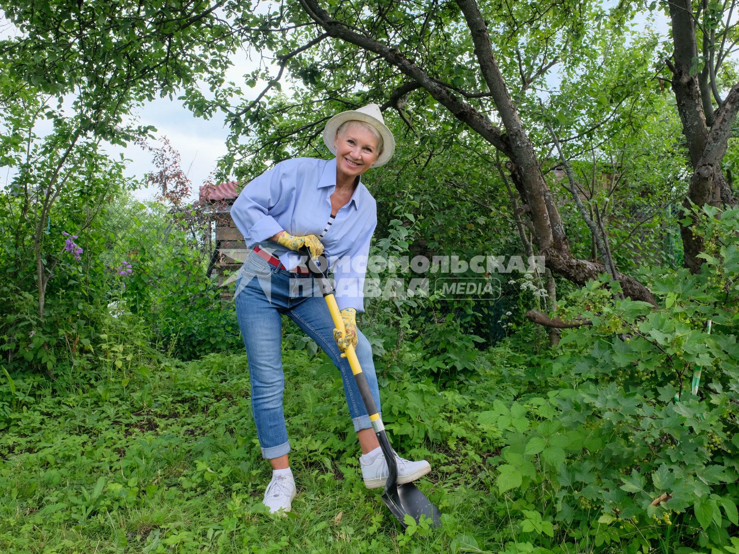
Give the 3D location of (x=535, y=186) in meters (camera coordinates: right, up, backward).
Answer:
(1.19, 0.65, -3.87)

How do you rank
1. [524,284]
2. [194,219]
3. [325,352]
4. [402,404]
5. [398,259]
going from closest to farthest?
[325,352] < [402,404] < [398,259] < [524,284] < [194,219]

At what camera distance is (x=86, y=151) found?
4163mm

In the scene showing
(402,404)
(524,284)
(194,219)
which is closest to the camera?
(402,404)

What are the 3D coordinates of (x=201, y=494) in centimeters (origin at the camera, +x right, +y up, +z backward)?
(-81, -106, -266)

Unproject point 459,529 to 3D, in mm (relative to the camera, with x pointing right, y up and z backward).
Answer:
(360, -1012, -2170)

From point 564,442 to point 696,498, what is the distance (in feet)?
1.49

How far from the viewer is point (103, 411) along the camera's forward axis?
3.82 meters

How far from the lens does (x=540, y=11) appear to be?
5.09 m

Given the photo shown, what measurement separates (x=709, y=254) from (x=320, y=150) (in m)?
4.03

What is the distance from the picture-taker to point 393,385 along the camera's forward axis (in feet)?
11.1

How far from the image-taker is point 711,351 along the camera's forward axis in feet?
5.73

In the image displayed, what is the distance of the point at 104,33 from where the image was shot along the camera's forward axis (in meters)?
3.89

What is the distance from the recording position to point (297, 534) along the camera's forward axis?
89.6 inches

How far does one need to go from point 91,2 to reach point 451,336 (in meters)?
3.68

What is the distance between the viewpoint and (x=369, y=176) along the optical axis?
5.28m

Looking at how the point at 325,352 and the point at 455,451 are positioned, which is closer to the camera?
the point at 325,352

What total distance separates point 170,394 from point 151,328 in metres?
1.31

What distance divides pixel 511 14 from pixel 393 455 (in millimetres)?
4230

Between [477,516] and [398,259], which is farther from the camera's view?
[398,259]

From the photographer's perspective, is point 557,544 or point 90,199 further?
point 90,199

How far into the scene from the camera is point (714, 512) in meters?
1.62

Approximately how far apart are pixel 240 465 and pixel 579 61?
5977 millimetres
